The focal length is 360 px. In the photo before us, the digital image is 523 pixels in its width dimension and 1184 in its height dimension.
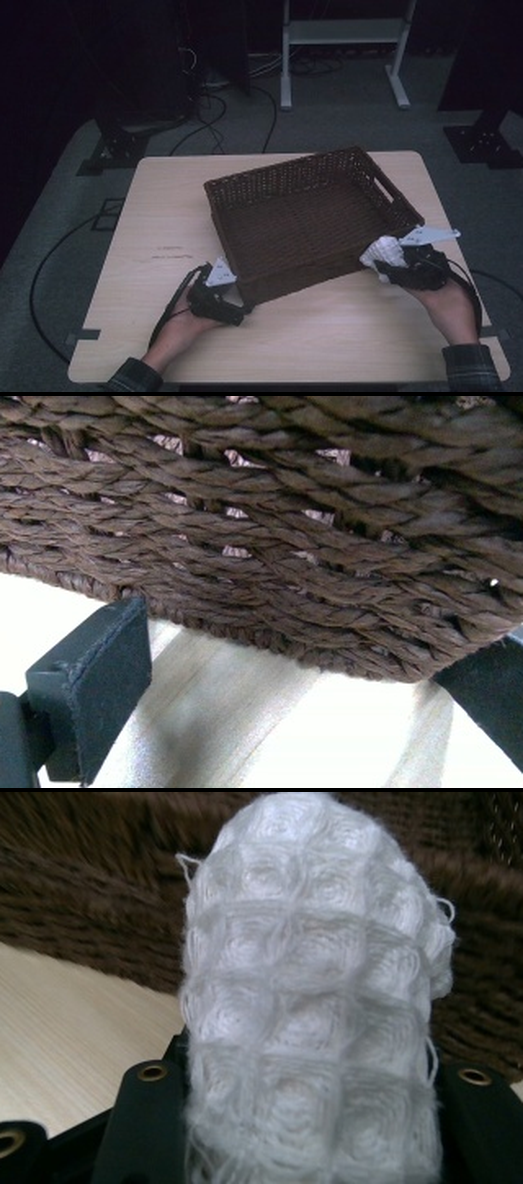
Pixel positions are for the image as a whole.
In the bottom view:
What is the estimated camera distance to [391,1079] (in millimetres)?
62

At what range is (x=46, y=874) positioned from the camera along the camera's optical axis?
0.428 ft

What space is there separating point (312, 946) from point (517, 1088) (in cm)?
17.5

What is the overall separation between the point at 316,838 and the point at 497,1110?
0.060 meters

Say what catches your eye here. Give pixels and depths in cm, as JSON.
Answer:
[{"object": "basket wall", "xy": [57, 890], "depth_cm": 13.5}, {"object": "cloth", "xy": [309, 1013], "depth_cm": 6.2}]

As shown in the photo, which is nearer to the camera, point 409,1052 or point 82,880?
point 409,1052

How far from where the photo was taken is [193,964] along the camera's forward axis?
0.240ft

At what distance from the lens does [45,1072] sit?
0.171 metres

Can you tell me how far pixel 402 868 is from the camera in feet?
0.229

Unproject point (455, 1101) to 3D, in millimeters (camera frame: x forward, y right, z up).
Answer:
(67, 36, -21)

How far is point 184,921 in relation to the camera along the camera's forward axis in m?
0.122

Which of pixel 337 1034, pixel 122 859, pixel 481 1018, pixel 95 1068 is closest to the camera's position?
pixel 337 1034

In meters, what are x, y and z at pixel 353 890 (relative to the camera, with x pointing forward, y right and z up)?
(0.066, 0.017, 0.018)

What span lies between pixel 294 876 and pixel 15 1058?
6.96 inches

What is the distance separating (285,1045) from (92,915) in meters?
0.109

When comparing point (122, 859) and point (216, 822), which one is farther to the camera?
point (122, 859)

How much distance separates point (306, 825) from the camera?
0.068 m

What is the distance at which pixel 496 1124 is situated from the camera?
61mm
